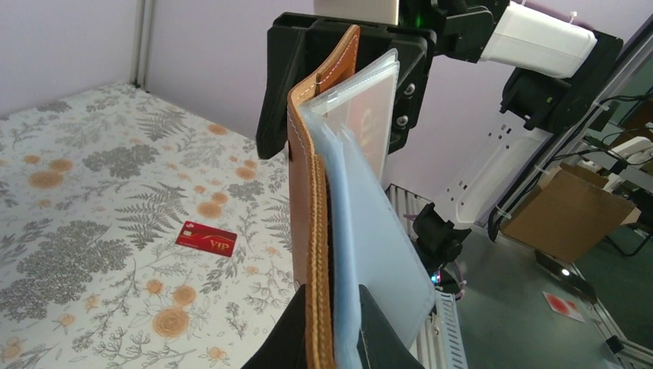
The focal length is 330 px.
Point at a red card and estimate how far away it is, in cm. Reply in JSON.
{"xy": [202, 237], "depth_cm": 52.3}
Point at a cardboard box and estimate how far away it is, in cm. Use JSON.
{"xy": [570, 213], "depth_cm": 86.7}
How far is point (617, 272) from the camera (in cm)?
288.2
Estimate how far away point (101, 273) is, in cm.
41.6
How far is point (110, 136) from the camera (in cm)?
63.1
